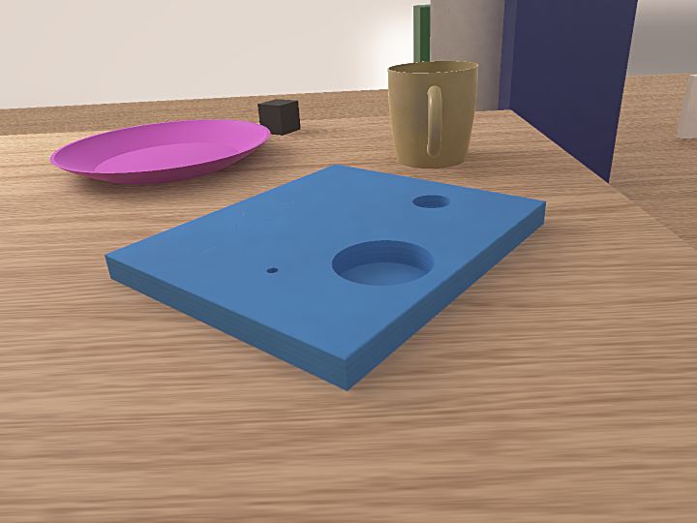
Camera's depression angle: 26°
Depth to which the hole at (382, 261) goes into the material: 0.013 m
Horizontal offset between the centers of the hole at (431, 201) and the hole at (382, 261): 0.089 m
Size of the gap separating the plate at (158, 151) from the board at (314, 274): 0.078 m
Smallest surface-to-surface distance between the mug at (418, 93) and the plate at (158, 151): 0.111 m
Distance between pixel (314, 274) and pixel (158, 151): 0.351 m
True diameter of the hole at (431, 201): 0.024 m
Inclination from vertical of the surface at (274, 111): 0°
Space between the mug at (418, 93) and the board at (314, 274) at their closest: 0.040 m
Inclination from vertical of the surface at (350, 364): 0°
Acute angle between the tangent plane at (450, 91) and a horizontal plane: 88°
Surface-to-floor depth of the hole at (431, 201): 0.008 m
